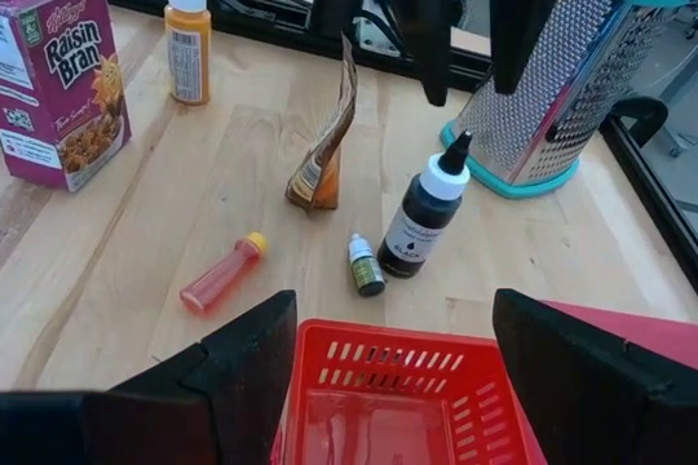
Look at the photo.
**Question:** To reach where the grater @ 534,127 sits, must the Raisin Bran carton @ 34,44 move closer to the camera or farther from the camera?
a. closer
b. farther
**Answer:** b. farther

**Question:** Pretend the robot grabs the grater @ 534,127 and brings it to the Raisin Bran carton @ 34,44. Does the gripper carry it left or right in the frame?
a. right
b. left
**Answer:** b. left

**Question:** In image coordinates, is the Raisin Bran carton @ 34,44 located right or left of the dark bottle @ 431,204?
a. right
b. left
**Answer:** b. left

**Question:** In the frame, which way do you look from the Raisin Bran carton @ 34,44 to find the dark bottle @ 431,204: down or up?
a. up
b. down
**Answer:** b. down

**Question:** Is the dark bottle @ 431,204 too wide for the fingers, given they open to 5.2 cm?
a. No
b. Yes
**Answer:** a. No

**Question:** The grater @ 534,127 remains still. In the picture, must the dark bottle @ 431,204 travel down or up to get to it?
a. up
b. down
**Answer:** a. up

